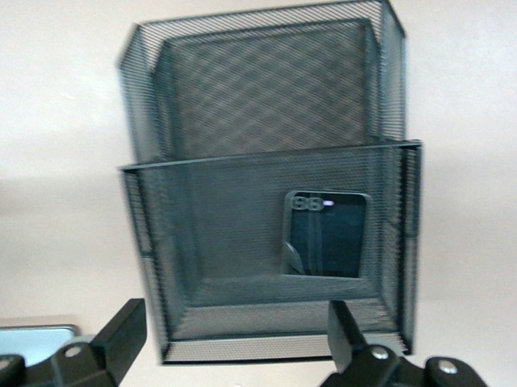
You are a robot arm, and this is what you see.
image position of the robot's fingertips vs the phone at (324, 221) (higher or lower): lower
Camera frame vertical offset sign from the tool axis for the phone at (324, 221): up
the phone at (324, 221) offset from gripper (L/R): right by 7.0cm
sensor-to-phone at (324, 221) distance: 28.7cm
